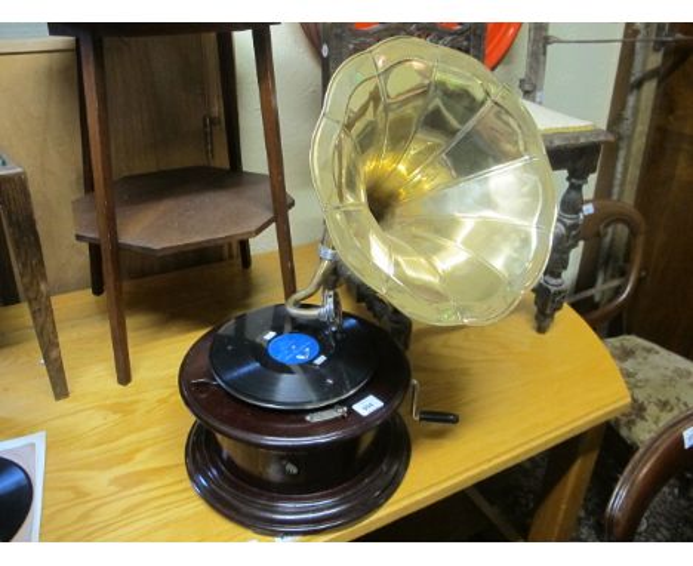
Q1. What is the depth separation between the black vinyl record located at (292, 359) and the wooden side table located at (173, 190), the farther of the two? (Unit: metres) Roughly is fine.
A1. 0.3 metres.

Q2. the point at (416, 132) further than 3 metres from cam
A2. No.

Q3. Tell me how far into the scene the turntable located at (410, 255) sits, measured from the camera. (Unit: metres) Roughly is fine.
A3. 1.4 metres.

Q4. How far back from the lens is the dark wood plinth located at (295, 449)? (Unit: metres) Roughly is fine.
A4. 1.2 metres.

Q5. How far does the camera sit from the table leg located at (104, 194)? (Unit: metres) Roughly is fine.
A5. 1.4 metres.

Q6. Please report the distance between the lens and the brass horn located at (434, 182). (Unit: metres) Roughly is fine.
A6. 1.5 metres.

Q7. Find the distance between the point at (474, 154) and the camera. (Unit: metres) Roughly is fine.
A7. 1.5 metres.

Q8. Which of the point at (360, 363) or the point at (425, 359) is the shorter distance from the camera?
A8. The point at (360, 363).

